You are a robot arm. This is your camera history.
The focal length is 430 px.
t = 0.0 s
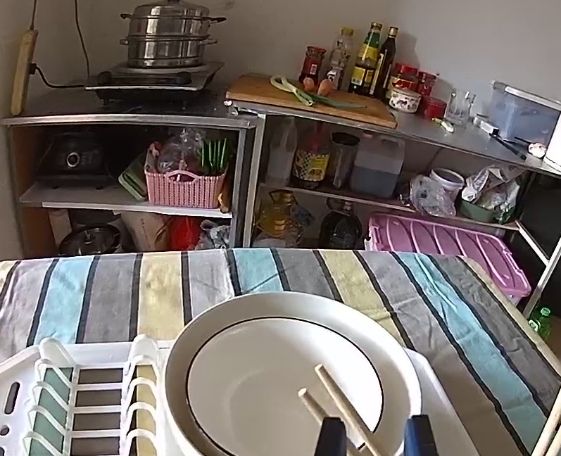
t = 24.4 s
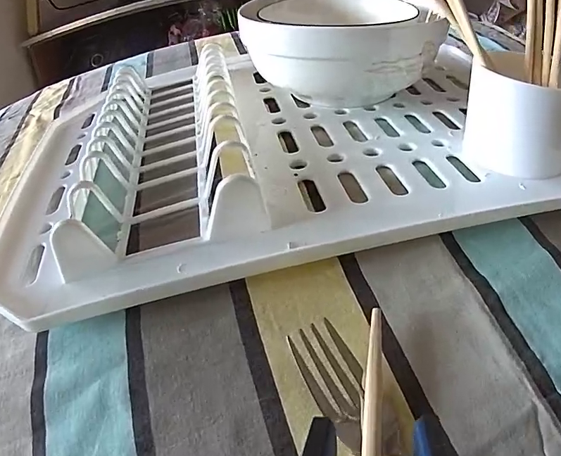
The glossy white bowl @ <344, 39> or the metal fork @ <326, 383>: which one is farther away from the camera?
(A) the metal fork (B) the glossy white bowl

(B) the glossy white bowl

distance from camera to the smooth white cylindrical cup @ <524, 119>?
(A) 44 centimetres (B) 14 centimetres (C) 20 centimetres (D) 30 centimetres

(C) 20 centimetres

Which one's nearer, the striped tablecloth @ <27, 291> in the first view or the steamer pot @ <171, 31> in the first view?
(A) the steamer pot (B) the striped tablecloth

(B) the striped tablecloth

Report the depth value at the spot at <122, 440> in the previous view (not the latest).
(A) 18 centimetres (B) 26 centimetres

(B) 26 centimetres

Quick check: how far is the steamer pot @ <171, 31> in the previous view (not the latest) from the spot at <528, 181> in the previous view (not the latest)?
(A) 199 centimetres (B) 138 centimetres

(B) 138 centimetres

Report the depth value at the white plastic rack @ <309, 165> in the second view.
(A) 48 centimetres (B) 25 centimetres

(B) 25 centimetres

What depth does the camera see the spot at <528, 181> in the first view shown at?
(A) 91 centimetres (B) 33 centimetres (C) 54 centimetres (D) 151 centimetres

(D) 151 centimetres

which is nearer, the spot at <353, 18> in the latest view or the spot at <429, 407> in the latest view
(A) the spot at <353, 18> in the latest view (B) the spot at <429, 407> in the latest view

(B) the spot at <429, 407> in the latest view

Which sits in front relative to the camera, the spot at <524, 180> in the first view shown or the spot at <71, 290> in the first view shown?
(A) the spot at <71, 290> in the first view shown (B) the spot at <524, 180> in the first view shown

(A) the spot at <71, 290> in the first view shown

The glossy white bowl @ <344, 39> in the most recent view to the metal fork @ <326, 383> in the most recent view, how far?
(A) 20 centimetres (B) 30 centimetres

(A) 20 centimetres

